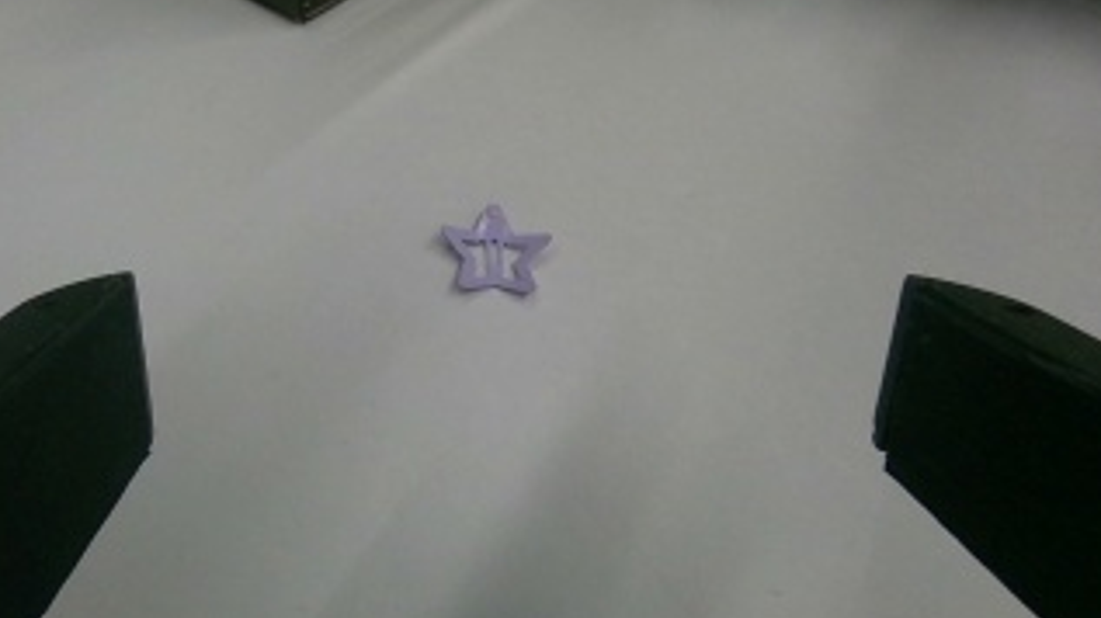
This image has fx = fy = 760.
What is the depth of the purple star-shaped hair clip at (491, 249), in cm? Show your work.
Physical span ≈ 2.5 cm
Edge pixels: (447, 244), (540, 255)
Apparent span = √((540 − 447)² + (255 − 244)²) = 94 px
Depth = focal length × physical span ÷ apparent span = 760 × 2.5 ÷ 94 = 20.2 cm
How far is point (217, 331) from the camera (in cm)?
17.4
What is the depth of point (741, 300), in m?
0.199
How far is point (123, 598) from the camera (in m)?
0.135
